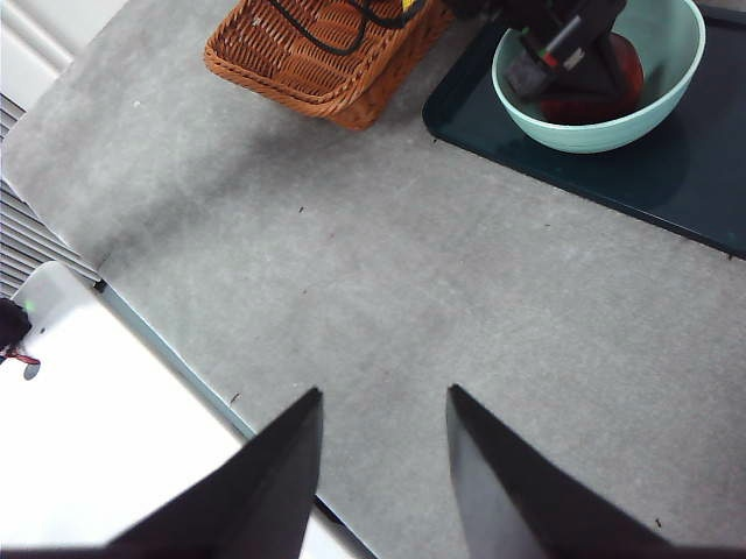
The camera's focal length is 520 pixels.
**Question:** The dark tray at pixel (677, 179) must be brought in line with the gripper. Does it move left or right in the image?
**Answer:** Left

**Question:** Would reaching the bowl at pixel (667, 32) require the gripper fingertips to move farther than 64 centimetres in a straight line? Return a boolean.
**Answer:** False

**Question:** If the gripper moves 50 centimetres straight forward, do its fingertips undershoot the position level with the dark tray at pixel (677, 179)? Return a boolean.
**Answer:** False

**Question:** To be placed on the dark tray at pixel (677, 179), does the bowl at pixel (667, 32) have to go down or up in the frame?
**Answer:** Down

